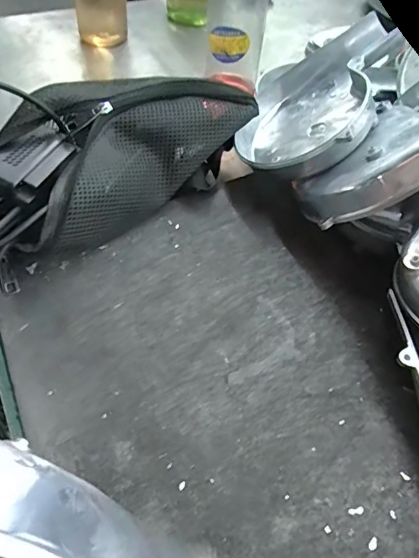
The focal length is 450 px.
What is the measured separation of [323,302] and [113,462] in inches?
7.92

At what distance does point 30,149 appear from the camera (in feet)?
1.190

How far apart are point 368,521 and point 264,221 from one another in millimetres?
249

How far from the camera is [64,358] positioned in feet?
1.108

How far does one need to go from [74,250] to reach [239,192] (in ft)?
0.565

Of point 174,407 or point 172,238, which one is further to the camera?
point 172,238

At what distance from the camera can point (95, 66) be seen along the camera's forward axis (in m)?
0.600

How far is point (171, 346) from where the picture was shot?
13.79 inches

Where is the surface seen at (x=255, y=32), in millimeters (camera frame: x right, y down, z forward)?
(51, -272, 474)

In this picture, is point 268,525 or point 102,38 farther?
point 102,38

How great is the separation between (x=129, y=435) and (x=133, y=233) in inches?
6.93

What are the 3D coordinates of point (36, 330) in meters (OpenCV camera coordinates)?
(-0.131, 0.037, 0.350)

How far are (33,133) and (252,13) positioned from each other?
0.870 feet

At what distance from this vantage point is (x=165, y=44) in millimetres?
635

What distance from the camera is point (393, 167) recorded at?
33.8 centimetres

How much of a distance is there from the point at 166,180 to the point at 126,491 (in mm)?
253

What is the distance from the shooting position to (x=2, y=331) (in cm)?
34.7

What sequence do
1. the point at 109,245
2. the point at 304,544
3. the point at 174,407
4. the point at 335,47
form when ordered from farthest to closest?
the point at 335,47
the point at 109,245
the point at 174,407
the point at 304,544

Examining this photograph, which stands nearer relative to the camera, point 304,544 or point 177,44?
point 304,544

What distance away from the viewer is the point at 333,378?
1.132 feet

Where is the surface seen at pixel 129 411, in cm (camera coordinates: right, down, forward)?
(-5.4, 8.8, 31.9)

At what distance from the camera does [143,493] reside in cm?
29.1

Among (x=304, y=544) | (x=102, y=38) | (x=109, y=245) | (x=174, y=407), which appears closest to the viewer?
(x=304, y=544)
